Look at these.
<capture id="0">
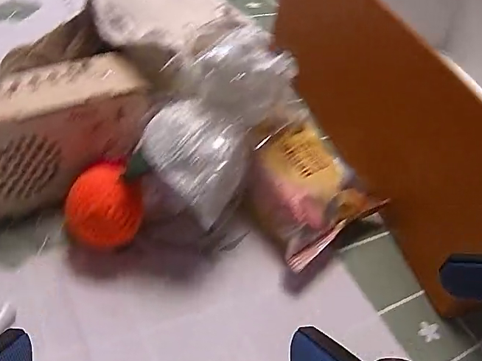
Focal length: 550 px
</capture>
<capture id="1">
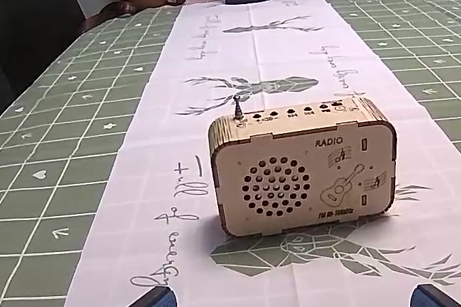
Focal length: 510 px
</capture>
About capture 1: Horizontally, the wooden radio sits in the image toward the right.
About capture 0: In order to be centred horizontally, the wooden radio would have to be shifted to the right.
